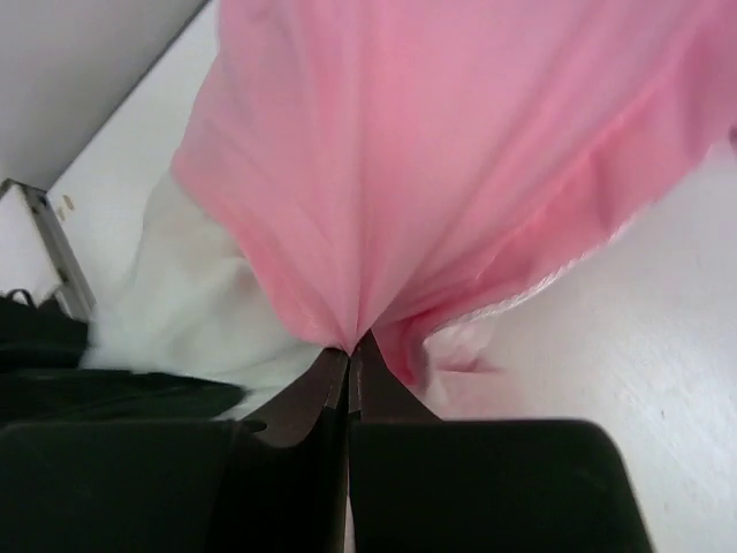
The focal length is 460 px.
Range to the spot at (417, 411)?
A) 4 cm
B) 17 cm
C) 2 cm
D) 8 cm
D
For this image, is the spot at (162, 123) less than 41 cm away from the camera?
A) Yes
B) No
B
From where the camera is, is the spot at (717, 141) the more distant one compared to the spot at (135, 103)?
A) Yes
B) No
B
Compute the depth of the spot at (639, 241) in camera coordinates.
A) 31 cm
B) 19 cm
A
